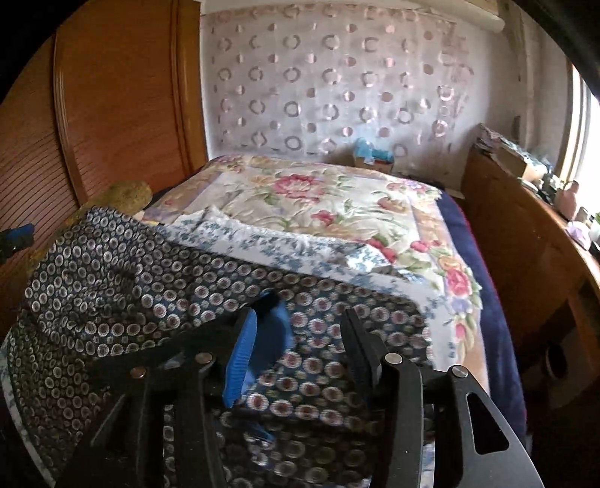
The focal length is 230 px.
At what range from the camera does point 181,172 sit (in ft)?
4.000

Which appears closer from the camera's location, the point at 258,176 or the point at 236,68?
the point at 258,176

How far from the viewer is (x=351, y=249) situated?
2.401 feet

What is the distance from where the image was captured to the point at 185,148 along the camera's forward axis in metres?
1.181

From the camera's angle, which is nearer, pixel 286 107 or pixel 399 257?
pixel 399 257

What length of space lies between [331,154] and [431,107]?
3.293 feet

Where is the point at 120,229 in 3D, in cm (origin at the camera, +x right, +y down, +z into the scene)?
(-29.6, -4.5, 30.8)

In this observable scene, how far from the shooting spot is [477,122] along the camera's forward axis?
53.34 inches

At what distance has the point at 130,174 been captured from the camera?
851 mm

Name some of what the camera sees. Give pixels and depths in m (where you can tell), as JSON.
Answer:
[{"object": "bed", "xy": [337, 195], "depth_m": 1.081}, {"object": "white blue-flowered cloth", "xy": [281, 240]}]

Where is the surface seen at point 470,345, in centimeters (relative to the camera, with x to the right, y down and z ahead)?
(47.6, 24.8, 50.0)

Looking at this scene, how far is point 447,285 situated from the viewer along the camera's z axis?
2.186 feet

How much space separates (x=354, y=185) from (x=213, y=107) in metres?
1.705

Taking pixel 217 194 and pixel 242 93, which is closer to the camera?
pixel 217 194

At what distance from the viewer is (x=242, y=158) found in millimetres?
1391

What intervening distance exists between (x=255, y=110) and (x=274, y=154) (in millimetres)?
468

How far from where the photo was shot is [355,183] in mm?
1197

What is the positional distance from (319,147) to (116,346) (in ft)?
6.801
